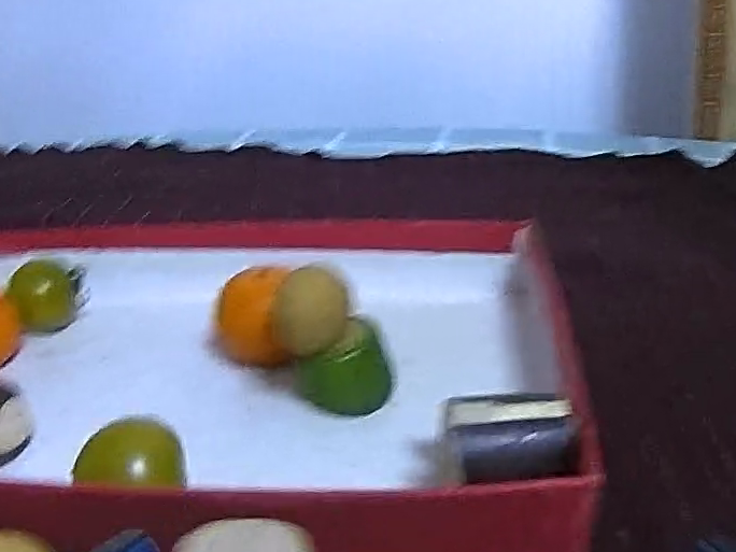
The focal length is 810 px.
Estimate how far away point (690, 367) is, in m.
0.308
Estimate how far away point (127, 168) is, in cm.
60.5
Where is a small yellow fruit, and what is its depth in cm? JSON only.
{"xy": [311, 308], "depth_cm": 26.0}
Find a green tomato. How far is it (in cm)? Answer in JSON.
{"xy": [131, 449], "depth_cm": 21.7}
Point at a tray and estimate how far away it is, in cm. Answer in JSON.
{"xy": [466, 303], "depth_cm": 36.1}
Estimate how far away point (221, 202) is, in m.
0.508
